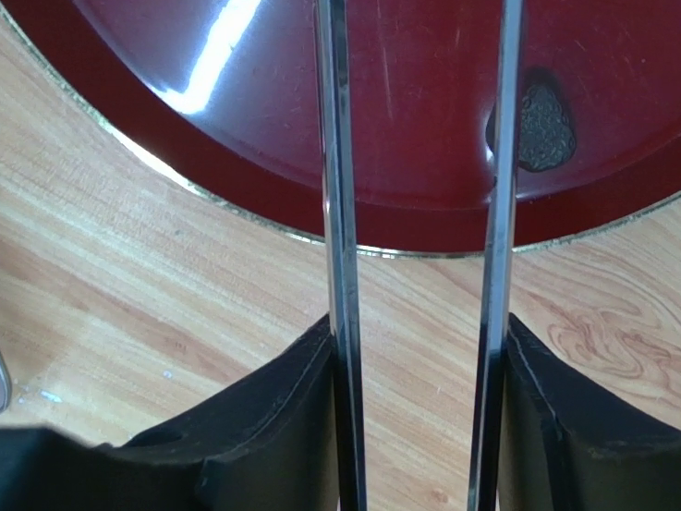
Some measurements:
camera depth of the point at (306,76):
21 cm
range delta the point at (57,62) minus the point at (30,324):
-7 cm
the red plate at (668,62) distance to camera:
19 cm
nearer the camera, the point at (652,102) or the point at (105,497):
the point at (105,497)
